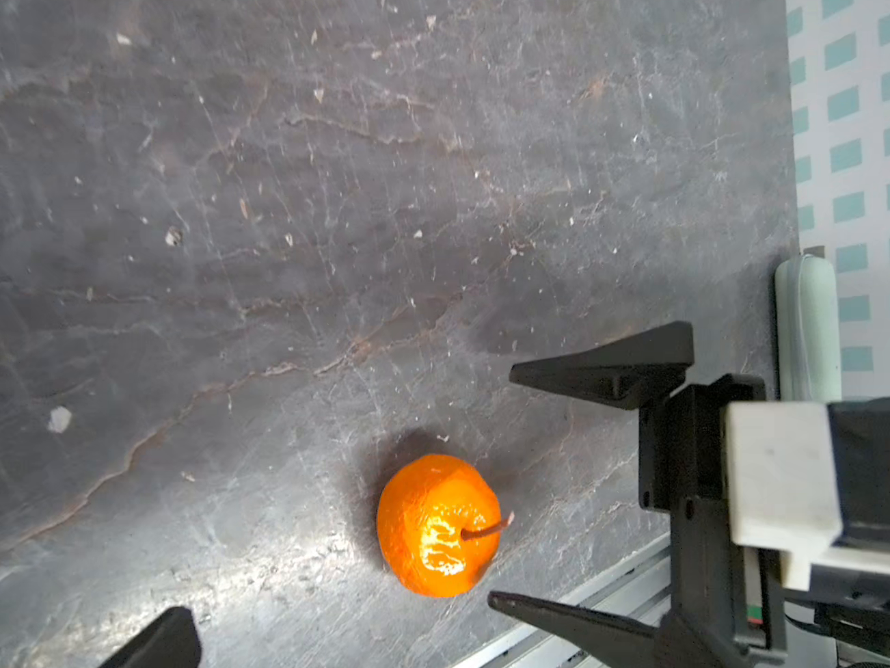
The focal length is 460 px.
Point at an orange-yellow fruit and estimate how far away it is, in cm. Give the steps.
Pixel: (438, 498)
Endpoints: (398, 472), (479, 579)
Apparent size = √((479 − 398)² + (579 − 472)²) = 134 px
True size ≈ 5.8 cm
Distance = focal length × true size / apparent size = 460 × 5.8 / 134 = 19.9 cm
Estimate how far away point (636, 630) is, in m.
0.173
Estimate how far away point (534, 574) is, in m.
0.289
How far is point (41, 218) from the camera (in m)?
0.155
